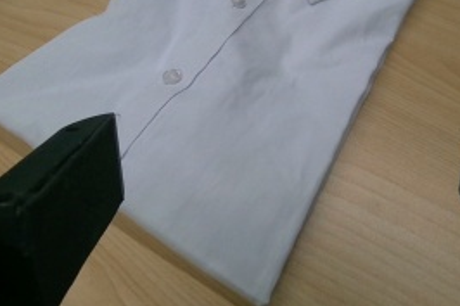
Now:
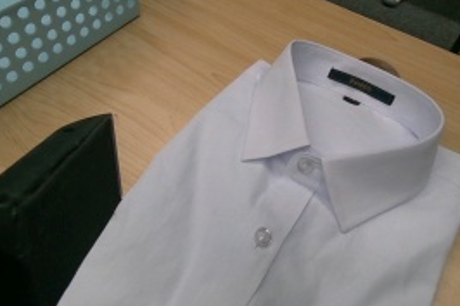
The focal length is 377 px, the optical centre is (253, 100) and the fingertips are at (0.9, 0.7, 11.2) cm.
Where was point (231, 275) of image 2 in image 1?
[212, 25]
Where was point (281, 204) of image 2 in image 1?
out of view
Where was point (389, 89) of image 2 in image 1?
out of view
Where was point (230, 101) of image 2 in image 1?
out of view
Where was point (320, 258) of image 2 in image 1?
[291, 21]
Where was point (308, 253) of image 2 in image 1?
[280, 18]
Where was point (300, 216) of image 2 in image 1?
out of view
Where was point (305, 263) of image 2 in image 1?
[278, 25]
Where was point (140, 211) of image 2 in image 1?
out of view
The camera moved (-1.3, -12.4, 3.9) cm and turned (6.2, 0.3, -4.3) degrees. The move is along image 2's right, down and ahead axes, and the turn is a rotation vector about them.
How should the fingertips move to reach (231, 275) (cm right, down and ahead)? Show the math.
Same point in image 1: (212, 25)
Lens distortion: small
Without the rotation = (212, 25) rotated by (-6.2, -0.3, 4.3) degrees = (215, 64)
Disparity in y = 64 - 275 = -211 px
Pixels from centre = 64 - 100 = -36 px
Depth = (focal length · move down - pixels from centre · move ahead) / disparity = (377 · (-12.4) - (-36) · 3.9) / (-211) = (-4674.8 - (-140.4)) / (-211) = -4534.4 / (-211) = 21.5 cm
Right of the camera = (x - centre x) · depth / focal length = (231 - 253) · 21.5 / 377 = -1.3 cm
Down from the camera = (y - centre y) · depth / focal length = (275 - 100) · 21.5 / 377 = 10.0 cm
From the fingertips = (right, down, depth) - fingertips = (-1.3, 10.0, 21.5) - (0.9, 0.7, 11.2) = (-2.2, 9.3, 10.3) cm
Would the fingertips close on that exact spot? no
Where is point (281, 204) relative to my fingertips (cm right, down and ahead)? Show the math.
Same point in image 1: out of view, so can't triangulate
Estimated depth ≈ 24.7 cm
Right of the camera = (x - centre x) · depth / focal length = (281 - 253) · 24.7 / 377 = 1.8 cm
Down from the camera = (y - centre y) · depth / focal length = (204 - 100) · 24.7 / 377 = 6.8 cm
From the fingertips = (right, down, depth) - fingertips = (1.8, 6.8, 24.7) - (0.9, 0.7, 11.2) = (0.9, 6.1, 13.5) cm
Would the fingertips close on that exact spot? no
